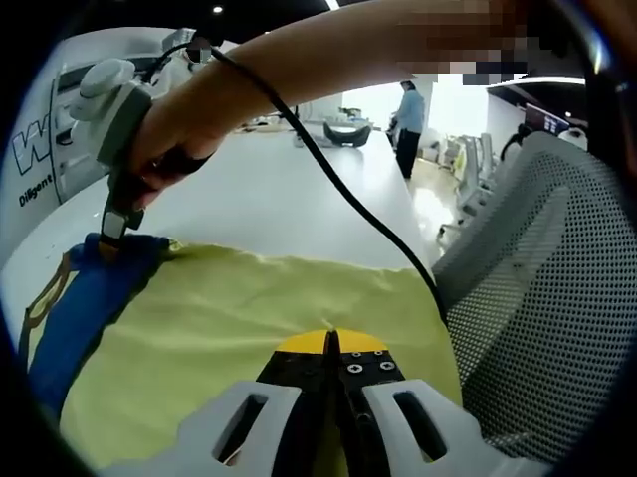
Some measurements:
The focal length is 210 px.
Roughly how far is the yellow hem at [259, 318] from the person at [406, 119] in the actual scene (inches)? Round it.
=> approx 123 inches
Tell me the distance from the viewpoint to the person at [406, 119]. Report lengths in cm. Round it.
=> The camera is 246 centimeters from the person at [406, 119].
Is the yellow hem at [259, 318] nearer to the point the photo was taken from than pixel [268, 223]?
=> yep
